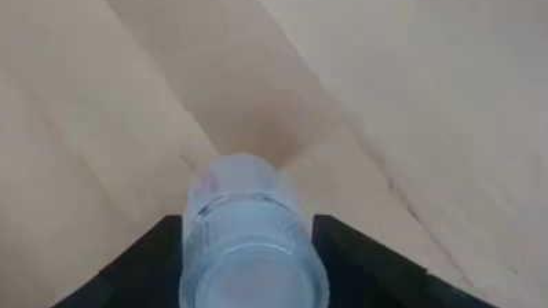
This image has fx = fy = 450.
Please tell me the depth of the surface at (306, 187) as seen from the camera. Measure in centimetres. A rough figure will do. It's 18 cm away.
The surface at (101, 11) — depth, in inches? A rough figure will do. Roughly 7 in from the viewpoint.
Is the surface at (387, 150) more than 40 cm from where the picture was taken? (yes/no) no
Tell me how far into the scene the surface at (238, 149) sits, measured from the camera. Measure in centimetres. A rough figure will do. Approximately 18 cm.
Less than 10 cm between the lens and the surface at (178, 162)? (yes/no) no
